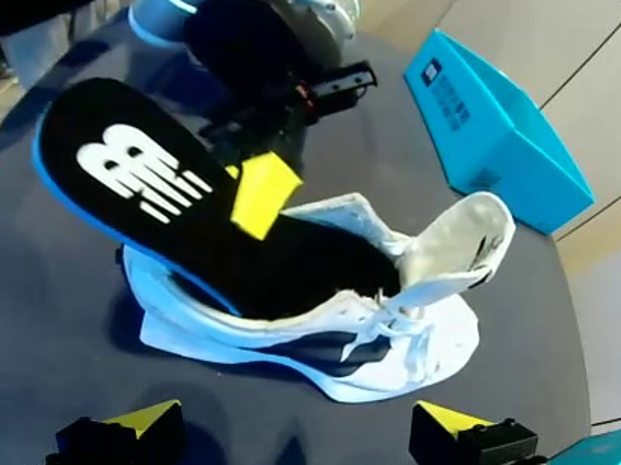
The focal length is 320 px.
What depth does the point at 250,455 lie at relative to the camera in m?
0.181

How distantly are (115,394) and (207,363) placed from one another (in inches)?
2.94

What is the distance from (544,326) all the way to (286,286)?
44.6 cm

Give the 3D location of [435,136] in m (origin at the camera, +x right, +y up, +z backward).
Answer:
(0.211, 0.170, -0.499)

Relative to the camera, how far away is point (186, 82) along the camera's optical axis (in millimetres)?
377

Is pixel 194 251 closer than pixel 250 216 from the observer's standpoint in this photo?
Yes

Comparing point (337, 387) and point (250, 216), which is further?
point (337, 387)

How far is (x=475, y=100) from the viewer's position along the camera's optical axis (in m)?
0.413

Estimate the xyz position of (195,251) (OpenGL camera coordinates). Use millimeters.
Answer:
(-47, -7, -126)

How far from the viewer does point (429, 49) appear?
21.54 inches

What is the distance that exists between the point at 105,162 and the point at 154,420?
0.280 ft

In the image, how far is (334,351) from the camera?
7.39 inches

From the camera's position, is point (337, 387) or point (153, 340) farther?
point (337, 387)

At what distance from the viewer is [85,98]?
0.083 metres

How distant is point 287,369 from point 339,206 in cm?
13.2

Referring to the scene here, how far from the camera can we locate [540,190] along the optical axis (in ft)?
1.399

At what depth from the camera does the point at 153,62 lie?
38.6 centimetres

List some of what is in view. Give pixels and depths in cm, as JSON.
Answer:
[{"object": "insole", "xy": [150, 184], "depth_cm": 10.7}]
